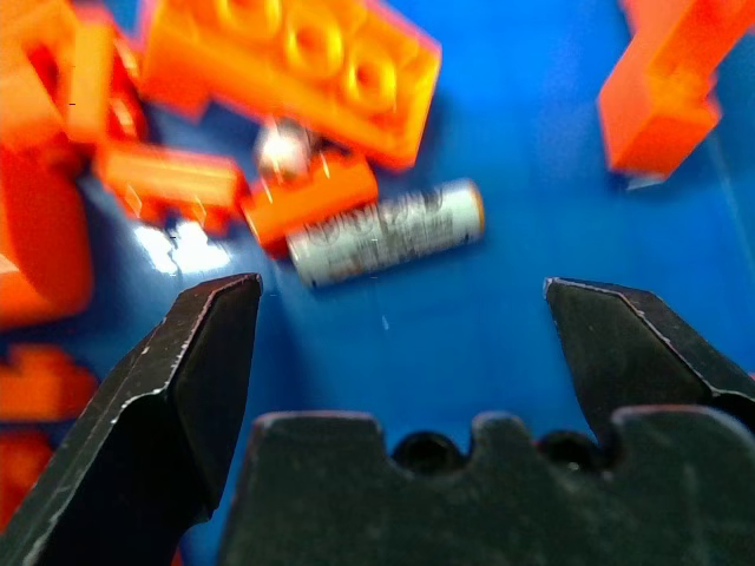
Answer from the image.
End to end, the battery @ (383, 235) spans about 1.8 inches.
Straight-line distance, the chunky orange plastic brick @ (156, 182) to the battery @ (383, 235): 2.1 inches.
From the image, the width of the battery @ (383, 235) is estimated at 0.6 inches.
Relative to the camera, the bright orange plastic building block @ (342, 67) sits at a depth of 4.0 inches.
